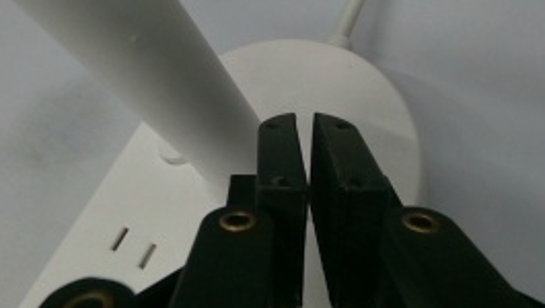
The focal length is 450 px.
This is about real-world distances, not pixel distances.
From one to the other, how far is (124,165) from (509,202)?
124mm

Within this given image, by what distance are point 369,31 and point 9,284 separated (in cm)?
18.2

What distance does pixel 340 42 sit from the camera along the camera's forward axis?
0.166m

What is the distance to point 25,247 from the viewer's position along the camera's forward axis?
0.624 ft

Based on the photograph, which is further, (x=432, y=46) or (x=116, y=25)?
(x=432, y=46)

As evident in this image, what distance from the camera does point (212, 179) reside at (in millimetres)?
108

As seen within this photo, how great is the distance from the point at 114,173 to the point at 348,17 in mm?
106

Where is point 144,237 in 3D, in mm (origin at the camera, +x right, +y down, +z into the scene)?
(-39, 25, 137)

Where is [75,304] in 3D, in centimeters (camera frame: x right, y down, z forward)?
(-2.5, 1.9, 5.8)

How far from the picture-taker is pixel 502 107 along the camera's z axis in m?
0.152

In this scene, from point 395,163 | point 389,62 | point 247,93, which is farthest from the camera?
point 389,62

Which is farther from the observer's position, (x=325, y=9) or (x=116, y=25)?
(x=325, y=9)

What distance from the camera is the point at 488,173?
0.145 meters

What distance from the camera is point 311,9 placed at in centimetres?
19.9

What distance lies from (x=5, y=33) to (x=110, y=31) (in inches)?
9.94

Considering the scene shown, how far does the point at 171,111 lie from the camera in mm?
93

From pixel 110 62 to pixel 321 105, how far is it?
0.077 metres

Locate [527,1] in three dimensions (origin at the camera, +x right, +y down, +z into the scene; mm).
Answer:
(96, -58, 166)

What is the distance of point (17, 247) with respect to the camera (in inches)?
7.55

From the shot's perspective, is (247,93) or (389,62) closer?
(247,93)

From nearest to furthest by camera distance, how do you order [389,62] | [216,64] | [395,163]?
[216,64]
[395,163]
[389,62]

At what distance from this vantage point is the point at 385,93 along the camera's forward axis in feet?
0.444
